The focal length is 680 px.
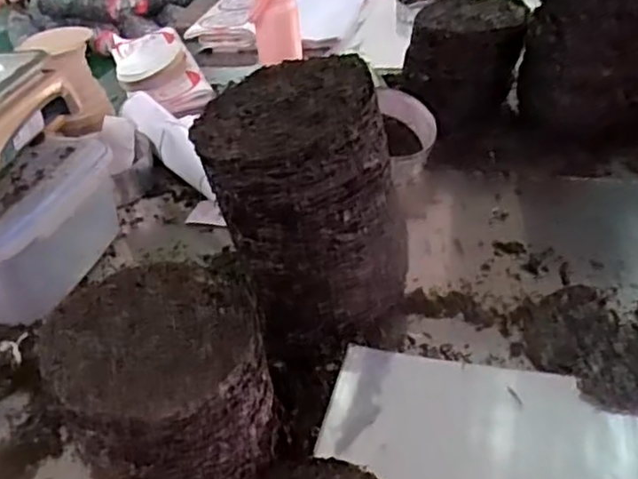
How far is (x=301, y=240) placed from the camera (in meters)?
0.725

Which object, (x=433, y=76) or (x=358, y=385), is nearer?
(x=358, y=385)

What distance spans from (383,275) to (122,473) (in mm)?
373

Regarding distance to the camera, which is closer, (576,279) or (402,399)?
(402,399)

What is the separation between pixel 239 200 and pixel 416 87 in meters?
0.661

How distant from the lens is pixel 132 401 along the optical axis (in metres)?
0.569

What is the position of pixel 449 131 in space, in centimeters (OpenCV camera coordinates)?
(22.7, -18.8, 121.8)

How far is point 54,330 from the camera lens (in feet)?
2.070

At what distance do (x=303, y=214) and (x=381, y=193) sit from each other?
3.83 inches

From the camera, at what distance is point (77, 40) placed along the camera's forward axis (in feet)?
4.082

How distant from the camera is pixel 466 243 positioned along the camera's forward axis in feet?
3.250

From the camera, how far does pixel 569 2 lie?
112.7 centimetres

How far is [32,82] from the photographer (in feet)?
2.991

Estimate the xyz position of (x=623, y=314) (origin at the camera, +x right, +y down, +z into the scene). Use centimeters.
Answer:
(35.5, 8.8, 82.7)

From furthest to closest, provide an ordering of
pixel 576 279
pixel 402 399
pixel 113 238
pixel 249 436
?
pixel 113 238, pixel 576 279, pixel 402 399, pixel 249 436

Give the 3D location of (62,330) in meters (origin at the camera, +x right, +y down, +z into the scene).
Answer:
(-0.248, 0.087, 0.632)

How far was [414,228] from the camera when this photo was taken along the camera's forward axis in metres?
0.981

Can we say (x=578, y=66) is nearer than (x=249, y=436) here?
No

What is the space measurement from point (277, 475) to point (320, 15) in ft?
5.300

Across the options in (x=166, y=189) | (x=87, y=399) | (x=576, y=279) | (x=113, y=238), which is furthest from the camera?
(x=166, y=189)

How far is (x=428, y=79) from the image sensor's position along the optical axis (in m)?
1.243

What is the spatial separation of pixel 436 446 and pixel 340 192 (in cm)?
27.4

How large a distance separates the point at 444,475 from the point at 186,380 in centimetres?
26.9
